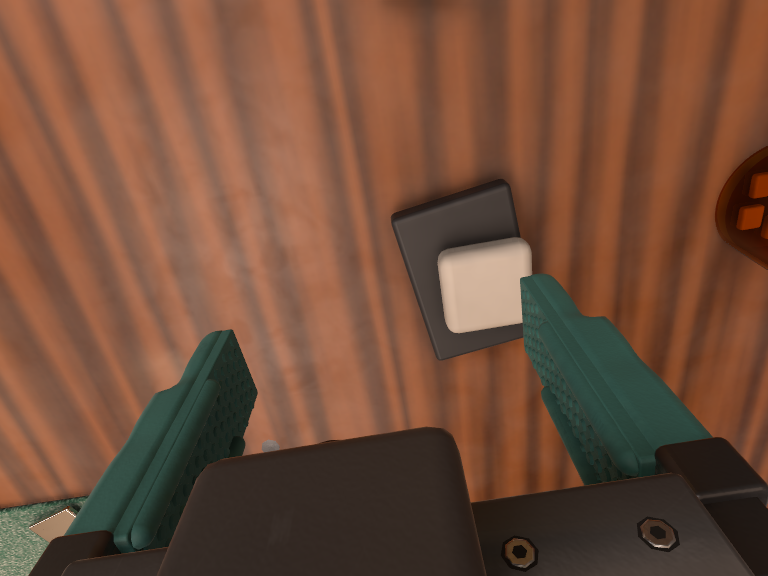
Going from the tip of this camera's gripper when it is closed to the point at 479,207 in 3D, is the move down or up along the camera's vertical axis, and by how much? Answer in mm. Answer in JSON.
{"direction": "up", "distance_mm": 69}

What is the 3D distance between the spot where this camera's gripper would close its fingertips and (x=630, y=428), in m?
0.09

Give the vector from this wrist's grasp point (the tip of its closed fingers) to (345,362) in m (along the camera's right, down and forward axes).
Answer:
(-0.030, 0.043, 0.214)

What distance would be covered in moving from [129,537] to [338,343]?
0.28 metres

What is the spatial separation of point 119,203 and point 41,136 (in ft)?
0.18

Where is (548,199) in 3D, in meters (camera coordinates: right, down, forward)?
(0.112, -0.060, 0.315)

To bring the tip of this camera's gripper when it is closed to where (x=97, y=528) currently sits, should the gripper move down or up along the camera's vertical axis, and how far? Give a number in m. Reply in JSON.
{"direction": "down", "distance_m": 0.029}

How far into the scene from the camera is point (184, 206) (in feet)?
1.01

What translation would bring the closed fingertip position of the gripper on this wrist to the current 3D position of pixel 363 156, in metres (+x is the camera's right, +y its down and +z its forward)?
(-0.012, -0.102, 0.141)

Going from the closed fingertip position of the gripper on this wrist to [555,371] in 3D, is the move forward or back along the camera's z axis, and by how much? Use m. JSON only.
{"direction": "back", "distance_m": 0.035}

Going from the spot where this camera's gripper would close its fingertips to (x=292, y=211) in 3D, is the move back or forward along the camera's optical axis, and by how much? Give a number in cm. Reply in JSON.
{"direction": "forward", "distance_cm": 15.6}

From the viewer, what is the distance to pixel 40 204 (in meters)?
0.31

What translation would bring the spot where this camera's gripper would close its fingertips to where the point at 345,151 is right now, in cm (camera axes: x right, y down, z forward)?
(-2.4, -10.4, 13.9)

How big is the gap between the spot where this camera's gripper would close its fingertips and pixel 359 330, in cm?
20.2

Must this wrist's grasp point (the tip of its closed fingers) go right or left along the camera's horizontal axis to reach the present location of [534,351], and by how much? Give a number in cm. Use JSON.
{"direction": "right", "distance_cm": 4.8}

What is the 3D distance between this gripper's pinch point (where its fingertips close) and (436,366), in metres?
0.23

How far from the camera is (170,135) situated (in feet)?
0.95

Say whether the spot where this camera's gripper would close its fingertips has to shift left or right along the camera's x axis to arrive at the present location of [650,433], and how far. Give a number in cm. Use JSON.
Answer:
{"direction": "right", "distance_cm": 5.0}

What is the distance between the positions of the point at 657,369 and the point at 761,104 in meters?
0.21

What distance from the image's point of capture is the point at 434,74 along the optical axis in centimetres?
27.8
